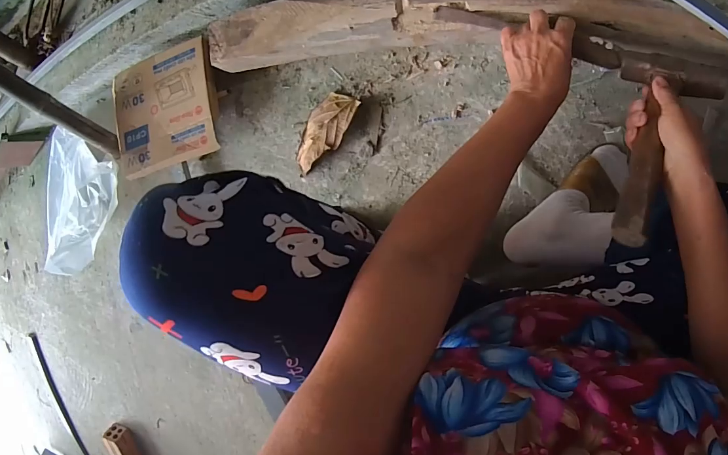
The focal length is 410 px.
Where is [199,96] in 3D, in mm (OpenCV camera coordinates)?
(-262, -200, 565)

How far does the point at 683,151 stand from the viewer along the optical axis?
0.263 meters

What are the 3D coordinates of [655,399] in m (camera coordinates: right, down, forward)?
(0.163, 0.099, 0.172)

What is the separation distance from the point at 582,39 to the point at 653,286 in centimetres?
29.5

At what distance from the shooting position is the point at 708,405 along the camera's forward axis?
15.6 centimetres

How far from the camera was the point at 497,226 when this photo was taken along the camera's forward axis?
58.0cm

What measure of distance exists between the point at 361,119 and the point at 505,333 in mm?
387

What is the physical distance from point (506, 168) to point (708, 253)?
200 millimetres

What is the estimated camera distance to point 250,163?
640 mm

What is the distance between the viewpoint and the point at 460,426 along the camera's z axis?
0.190m

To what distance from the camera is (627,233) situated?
273 millimetres

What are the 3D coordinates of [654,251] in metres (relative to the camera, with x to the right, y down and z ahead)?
(0.293, 0.020, 0.336)

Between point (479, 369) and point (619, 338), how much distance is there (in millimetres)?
152

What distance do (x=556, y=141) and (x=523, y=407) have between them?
44.4cm

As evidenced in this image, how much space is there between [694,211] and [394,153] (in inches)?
16.19

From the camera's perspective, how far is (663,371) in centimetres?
19.2

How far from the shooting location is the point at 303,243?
0.968ft

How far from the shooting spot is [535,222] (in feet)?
1.575
